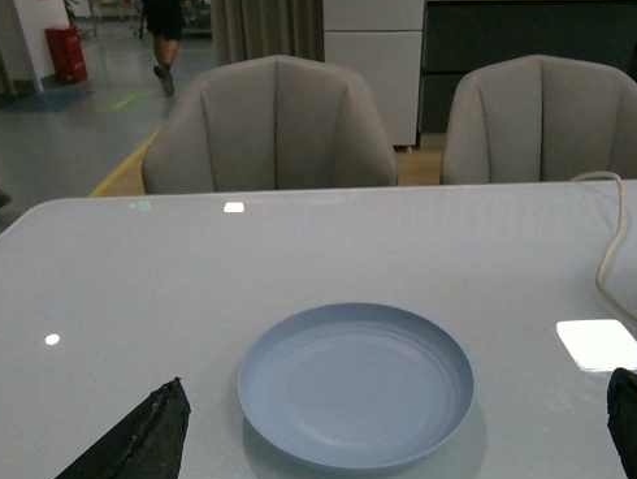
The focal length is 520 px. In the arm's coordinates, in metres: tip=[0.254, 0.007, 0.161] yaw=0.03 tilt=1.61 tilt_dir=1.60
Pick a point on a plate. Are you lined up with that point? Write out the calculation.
Plate: pixel (354, 387)
Spot straight below the gripper: below the picture
Gap right in the picture ≈ 0.017 m
Gap up in the picture ≈ 0.270 m
Picture right, in the arm's axes = (cos(yaw), sin(yaw)) = (cos(0.03), sin(0.03)) = (1.000, 0.030)
Picture up, in the arm's axes = (-sin(yaw), cos(yaw)) = (-0.030, 1.000)
Move = gap right · picture right + gap up · picture up = 0.017 · (1.000, 0.030) + 0.270 · (-0.030, 1.000) = (0.009, 0.271) m
Target = tip + move = (0.254, 0.007) + (0.009, 0.271) = (0.263, 0.278) m
Distance to move = √(0.009² + 0.271²) = 0.271 m
Lined up (within 0.02 m)? 0.271 ≥ 0.02, so no
